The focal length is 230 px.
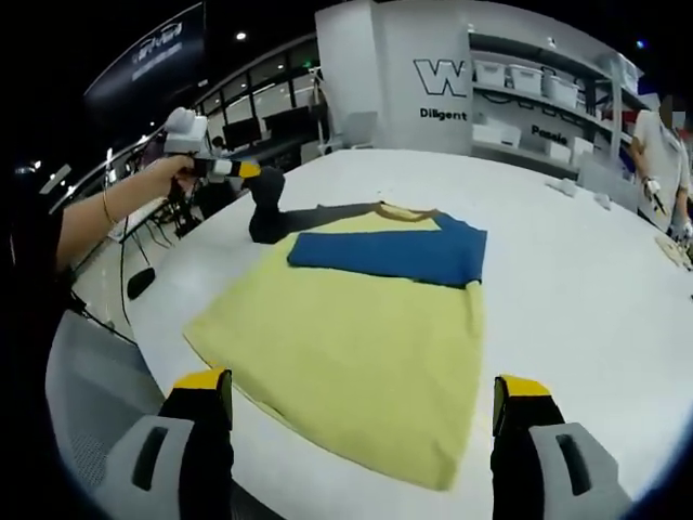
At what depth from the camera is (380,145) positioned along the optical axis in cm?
228.9

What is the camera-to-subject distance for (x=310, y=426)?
6.42 inches

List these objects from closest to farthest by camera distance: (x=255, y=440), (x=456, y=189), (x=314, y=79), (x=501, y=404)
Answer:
(x=501, y=404) < (x=255, y=440) < (x=456, y=189) < (x=314, y=79)

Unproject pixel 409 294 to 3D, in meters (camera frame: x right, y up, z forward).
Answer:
(0.063, -0.028, 0.273)

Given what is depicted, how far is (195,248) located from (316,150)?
2329 millimetres

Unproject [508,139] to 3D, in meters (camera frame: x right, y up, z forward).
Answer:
(1.400, 1.227, 1.521)

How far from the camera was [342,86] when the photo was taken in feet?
6.210

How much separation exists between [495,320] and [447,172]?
586 mm

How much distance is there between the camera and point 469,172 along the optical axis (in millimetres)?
654

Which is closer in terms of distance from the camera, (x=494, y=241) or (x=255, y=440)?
(x=255, y=440)

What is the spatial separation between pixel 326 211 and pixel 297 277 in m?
0.209

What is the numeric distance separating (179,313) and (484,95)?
2855mm

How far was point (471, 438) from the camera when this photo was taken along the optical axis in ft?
0.448

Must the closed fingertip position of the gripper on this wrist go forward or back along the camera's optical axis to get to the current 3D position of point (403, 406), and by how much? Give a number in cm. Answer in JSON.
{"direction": "forward", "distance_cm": 4.3}

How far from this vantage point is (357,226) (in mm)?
409

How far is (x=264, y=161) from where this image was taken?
192.0cm

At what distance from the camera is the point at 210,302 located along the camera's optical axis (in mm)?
300

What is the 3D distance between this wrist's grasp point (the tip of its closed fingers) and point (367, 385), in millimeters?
81

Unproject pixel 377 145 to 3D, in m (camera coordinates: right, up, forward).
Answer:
(0.213, 1.371, 2.227)

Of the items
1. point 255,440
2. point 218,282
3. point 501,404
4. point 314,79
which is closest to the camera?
point 501,404

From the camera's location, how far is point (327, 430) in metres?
0.159

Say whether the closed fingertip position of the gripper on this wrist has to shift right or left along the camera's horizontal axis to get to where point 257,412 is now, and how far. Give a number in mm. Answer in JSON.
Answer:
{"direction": "left", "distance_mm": 109}

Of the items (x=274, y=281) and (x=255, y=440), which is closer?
(x=255, y=440)

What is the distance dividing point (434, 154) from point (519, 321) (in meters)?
0.904

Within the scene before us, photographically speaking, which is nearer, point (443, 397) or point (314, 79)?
point (443, 397)

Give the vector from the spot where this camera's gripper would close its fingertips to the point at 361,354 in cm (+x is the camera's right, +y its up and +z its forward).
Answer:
(-0.8, -2.9, 9.0)

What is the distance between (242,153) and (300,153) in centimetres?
71.8
